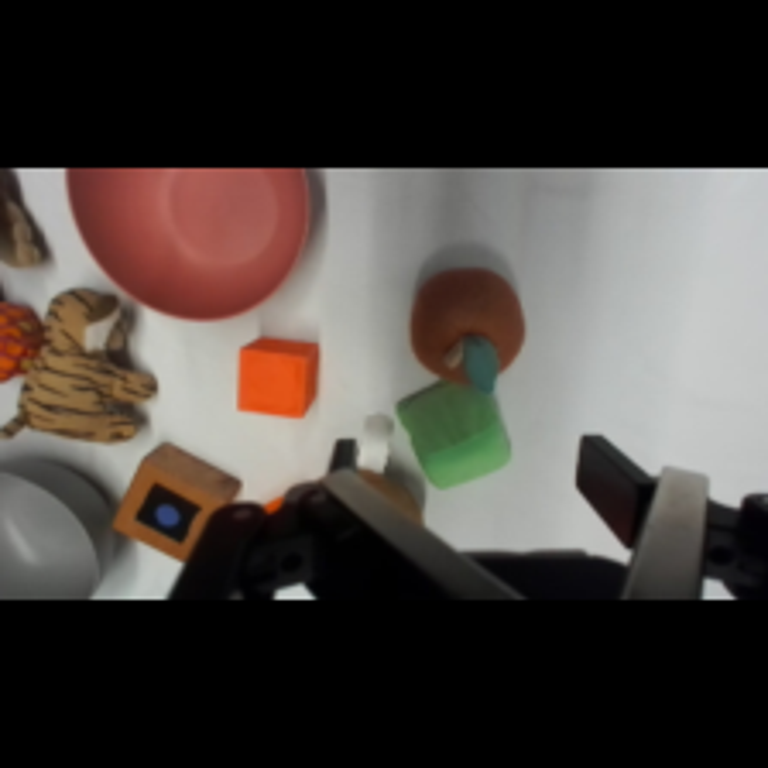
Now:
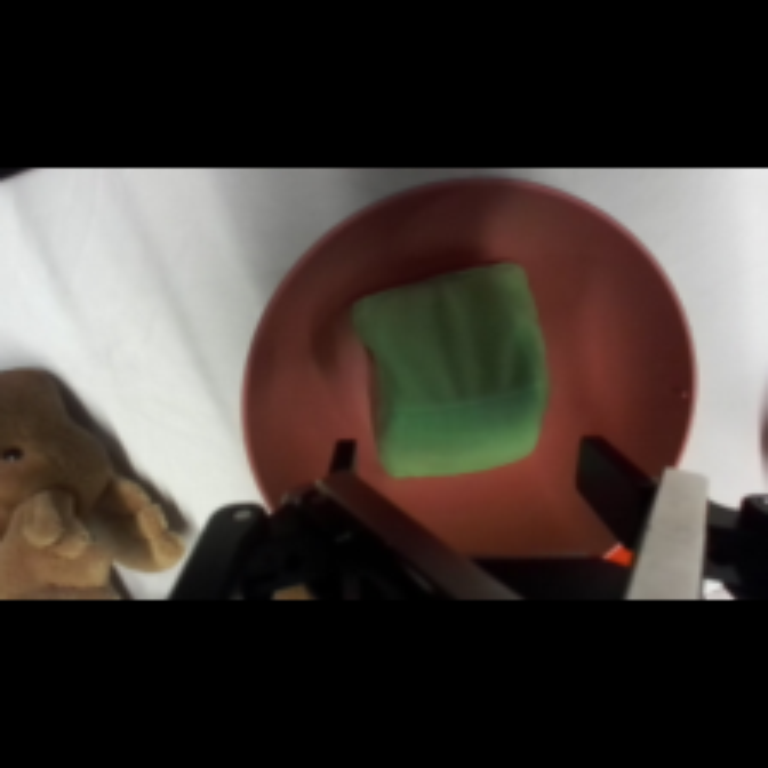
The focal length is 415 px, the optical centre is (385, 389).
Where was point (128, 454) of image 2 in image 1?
[24, 190]
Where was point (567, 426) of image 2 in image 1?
[281, 250]
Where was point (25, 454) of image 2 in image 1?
out of view
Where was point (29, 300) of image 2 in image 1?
out of view
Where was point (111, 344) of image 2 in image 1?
out of view
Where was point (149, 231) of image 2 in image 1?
out of view
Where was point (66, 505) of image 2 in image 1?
out of view
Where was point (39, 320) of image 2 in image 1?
out of view
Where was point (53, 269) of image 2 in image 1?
out of view
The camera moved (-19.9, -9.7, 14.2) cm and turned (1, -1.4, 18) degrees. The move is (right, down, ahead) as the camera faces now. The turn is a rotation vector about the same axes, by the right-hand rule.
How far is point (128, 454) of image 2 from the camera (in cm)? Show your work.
In image 1: (24, 190)
Lens distortion: small
Without the rotation = (24, 190) rotated by (-1, 1.4, -18) degrees = (2, 319)
Parallax in y = 319 - 454 = -135 px
Pixels from centre = 319 - 389 = -70 px
Depth = (focal length × move down - pixels from centre × move ahead) / parallax = (415 × (-9.7) - (-70) × 14.2) / (-135) = (-4025.5 - (-994)) / (-135) = -3031.5 / (-135) = 22.5 cm
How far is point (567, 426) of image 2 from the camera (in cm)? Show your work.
In image 1: (281, 250)
Lens distortion: small
Without the rotation = (281, 250) rotated by (-1, 1.4, -18) degrees = (256, 296)
Parallax in x = 256 - 567 = -311 px
Pixels from centre = 256 - 385 = -129 px
Depth = (focal length × move right - pixels from centre × move ahead) / parallax = (415 × (-19.9) - (-129) × 14.2) / (-311) = (-8258.5 - (-1831.8)) / (-311) = -6426.7 / (-311) = 20.7 cm
